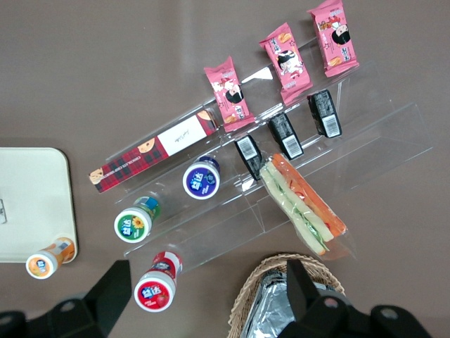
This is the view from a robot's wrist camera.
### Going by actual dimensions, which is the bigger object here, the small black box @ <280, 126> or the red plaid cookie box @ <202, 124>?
The red plaid cookie box is the larger one.

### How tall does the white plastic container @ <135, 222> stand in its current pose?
Its top is 16.9 cm up.

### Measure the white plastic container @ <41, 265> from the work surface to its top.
Its top is 8.7 cm up.

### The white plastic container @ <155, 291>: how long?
Around 9.2 cm, longest side.

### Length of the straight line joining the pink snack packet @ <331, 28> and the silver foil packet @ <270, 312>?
It comes to 56.3 cm.

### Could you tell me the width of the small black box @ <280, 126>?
The small black box @ <280, 126>: about 3.0 cm.

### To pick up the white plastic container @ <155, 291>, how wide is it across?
It measures about 5.0 cm.

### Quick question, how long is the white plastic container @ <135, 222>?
Roughly 8.9 cm.

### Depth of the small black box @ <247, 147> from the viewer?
Approximately 42.0 cm.

